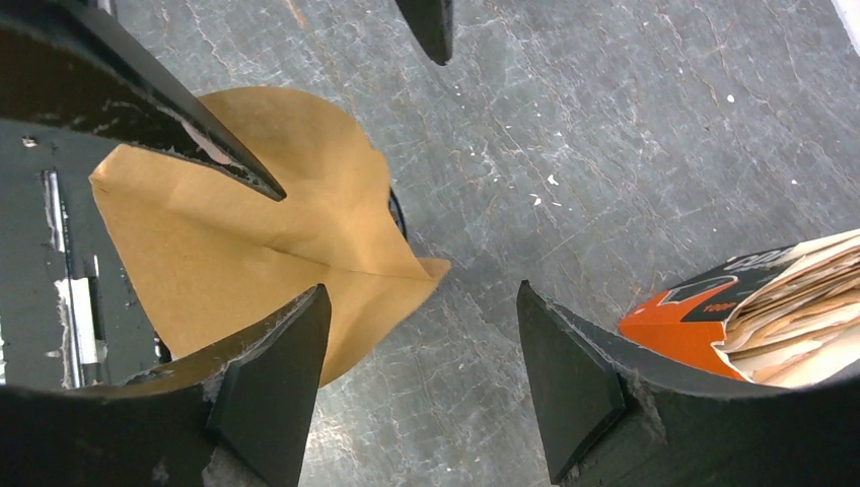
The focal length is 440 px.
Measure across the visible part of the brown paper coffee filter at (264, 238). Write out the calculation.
Physical size ≈ 9.5 cm
Opposite edges: (146, 312), (385, 164)
Apparent size = √((385 - 146)² + (312 - 164)²) = 281 px
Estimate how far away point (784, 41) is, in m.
0.440
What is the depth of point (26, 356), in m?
0.342
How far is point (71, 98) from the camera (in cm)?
8.6
